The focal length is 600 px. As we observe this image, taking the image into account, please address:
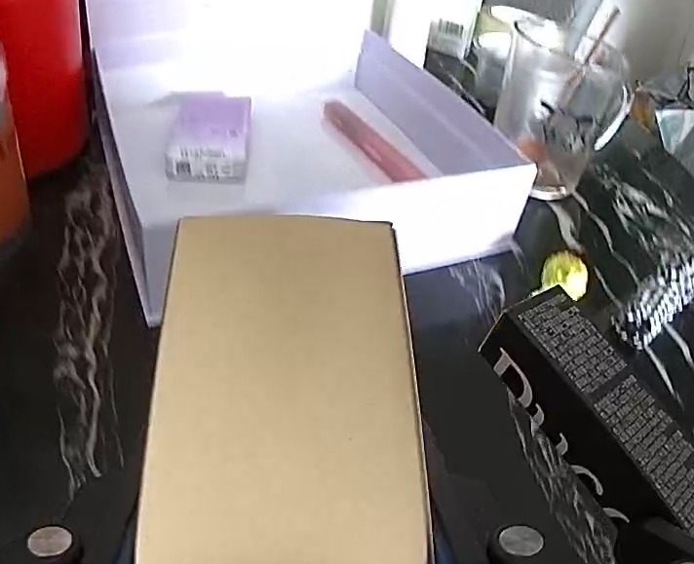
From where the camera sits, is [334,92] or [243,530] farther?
[334,92]

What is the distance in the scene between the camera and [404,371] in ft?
0.334

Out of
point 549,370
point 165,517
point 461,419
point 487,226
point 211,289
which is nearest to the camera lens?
point 165,517

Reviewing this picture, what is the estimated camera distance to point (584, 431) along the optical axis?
0.134 m

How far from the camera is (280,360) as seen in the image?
0.327ft

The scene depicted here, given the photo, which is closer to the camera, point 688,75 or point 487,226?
point 487,226

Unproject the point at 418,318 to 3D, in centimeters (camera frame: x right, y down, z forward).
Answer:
(3.7, 1.9, 31.0)

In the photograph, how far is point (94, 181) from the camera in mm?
358

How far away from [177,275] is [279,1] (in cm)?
39.7

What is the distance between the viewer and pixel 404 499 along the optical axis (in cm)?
8.8

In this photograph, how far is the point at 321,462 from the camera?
0.090m

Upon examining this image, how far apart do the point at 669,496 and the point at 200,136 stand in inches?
13.39

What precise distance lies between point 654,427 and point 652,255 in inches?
11.67

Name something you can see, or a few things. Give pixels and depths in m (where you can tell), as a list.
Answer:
- flat gold box (287, 470): 0.088 m
- reddish stick (374, 141): 0.409 m
- open white box (330, 188)
- black marble table (77, 373): 0.251 m
- small purple carton (211, 136): 0.377 m
- red canister (23, 61): 0.293 m

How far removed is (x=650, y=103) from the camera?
187.3 cm

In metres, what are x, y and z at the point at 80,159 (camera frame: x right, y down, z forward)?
(-0.180, -0.084, 0.372)

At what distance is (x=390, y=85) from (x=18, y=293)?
1.019 ft

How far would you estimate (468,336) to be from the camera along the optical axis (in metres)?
0.305
